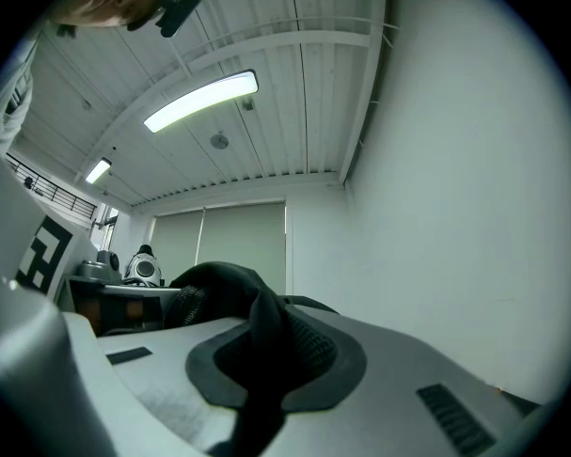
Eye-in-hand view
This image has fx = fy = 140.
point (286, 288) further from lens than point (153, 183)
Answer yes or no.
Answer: No
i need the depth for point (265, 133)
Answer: Approximately 1.52 m
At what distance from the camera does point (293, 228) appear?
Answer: Approximately 2.05 m
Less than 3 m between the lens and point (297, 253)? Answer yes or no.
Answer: Yes
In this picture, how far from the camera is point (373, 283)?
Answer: Approximately 1.36 m
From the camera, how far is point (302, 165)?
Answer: Approximately 2.06 m
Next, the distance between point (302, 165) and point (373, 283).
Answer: Approximately 1.85 m
